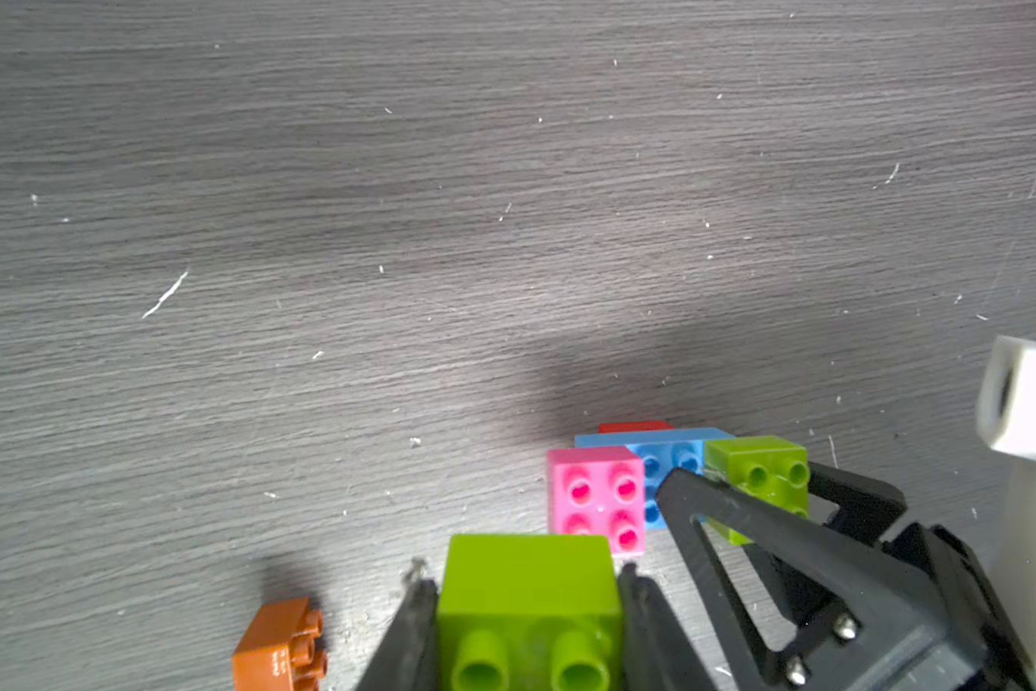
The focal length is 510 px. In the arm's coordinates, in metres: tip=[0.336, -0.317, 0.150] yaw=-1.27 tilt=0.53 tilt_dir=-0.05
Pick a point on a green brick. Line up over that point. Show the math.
Green brick: pixel (527, 603)
Where the gripper would land: (522, 612)
Error right in the image ≈ -0.002 m
Error up in the image ≈ 0.009 m
Image right, in the arm's axes = (cos(yaw), sin(yaw)) = (cos(-1.27), sin(-1.27)) = (0.296, -0.955)
Image up, in the arm's axes = (-sin(yaw), cos(yaw)) = (0.955, 0.296)
Move = error right · image right + error up · image up = -0.002 · (0.296, -0.955) + 0.009 · (0.955, 0.296) = (0.008, 0.005) m
Target = tip + move = (0.336, -0.317) + (0.008, 0.005) = (0.344, -0.312) m
Distance to move = √(0.008² + 0.005²) = 0.009 m
Lined up before the move (within 0.02 m)? 0.009 < 0.02, so yes
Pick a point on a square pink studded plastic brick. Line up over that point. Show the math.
Square pink studded plastic brick: pixel (594, 479)
Where the gripper would land: (522, 612)
Error right in the image ≈ 0.039 m
Error up in the image ≈ 0.003 m
Image right, in the arm's axes = (cos(yaw), sin(yaw)) = (cos(-1.27), sin(-1.27)) = (0.296, -0.955)
Image up, in the arm's axes = (-sin(yaw), cos(yaw)) = (0.955, 0.296)
Move = error right · image right + error up · image up = 0.039 · (0.296, -0.955) + 0.003 · (0.955, 0.296) = (0.014, -0.036) m
Target = tip + move = (0.336, -0.317) + (0.014, -0.036) = (0.350, -0.353) m
Distance to move = √(0.014² + (-0.036)²) = 0.039 m
Lined up before the move (within 0.02 m)? 0.039 ≥ 0.02, so no
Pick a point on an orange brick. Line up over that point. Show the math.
Orange brick: pixel (277, 657)
Where the gripper would land: (522, 612)
Error right in the image ≈ -0.069 m
Error up in the image ≈ -0.059 m
Image right, in the arm's axes = (cos(yaw), sin(yaw)) = (cos(-1.27), sin(-1.27)) = (0.296, -0.955)
Image up, in the arm's axes = (-sin(yaw), cos(yaw)) = (0.955, 0.296)
Move = error right · image right + error up · image up = -0.069 · (0.296, -0.955) + (-0.059) · (0.955, 0.296) = (-0.077, 0.048) m
Target = tip + move = (0.336, -0.317) + (-0.077, 0.048) = (0.259, -0.269) m
Distance to move = √((-0.077)² + 0.048²) = 0.091 m
Lined up before the move (within 0.02 m)? 0.091 ≥ 0.02, so no
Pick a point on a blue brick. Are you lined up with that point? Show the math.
Blue brick: pixel (670, 450)
Where the gripper would land: (522, 612)
Error right in the image ≈ 0.077 m
Error up in the image ≈ 0.005 m
Image right, in the arm's axes = (cos(yaw), sin(yaw)) = (cos(-1.27), sin(-1.27)) = (0.296, -0.955)
Image up, in the arm's axes = (-sin(yaw), cos(yaw)) = (0.955, 0.296)
Move = error right · image right + error up · image up = 0.077 · (0.296, -0.955) + 0.005 · (0.955, 0.296) = (0.028, -0.072) m
Target = tip + move = (0.336, -0.317) + (0.028, -0.072) = (0.364, -0.389) m
Distance to move = √(0.028² + (-0.072)²) = 0.077 m
Lined up (within 0.02 m)? 0.077 ≥ 0.02, so no
